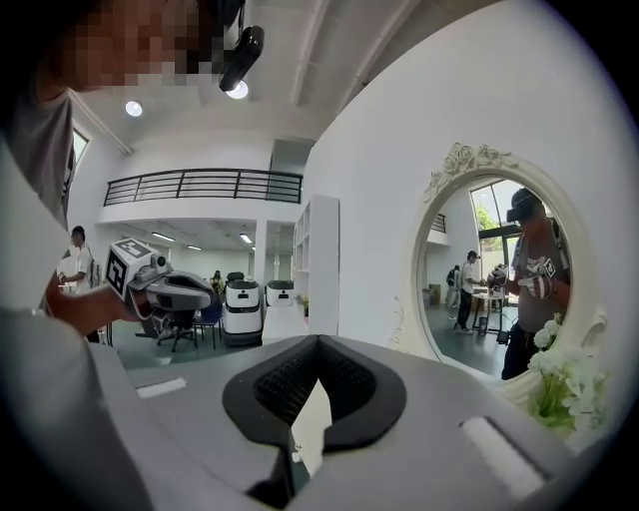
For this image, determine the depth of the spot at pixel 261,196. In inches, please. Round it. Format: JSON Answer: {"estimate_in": 134}
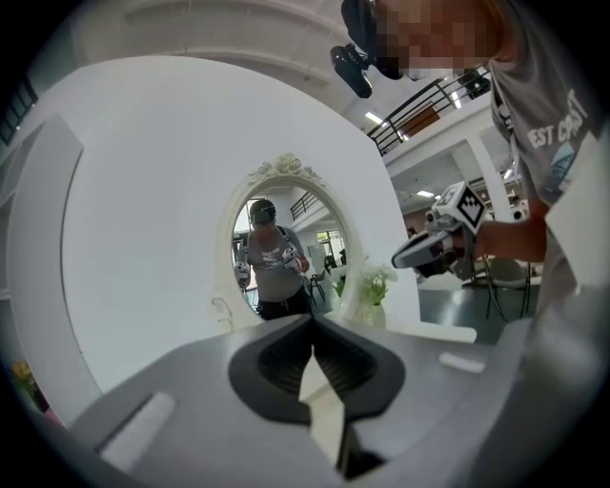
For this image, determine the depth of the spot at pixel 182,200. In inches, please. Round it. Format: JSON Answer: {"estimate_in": 14}
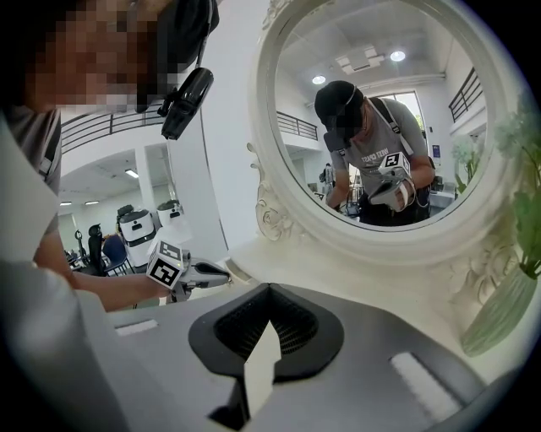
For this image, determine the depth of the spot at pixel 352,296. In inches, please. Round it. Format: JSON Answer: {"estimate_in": 8}
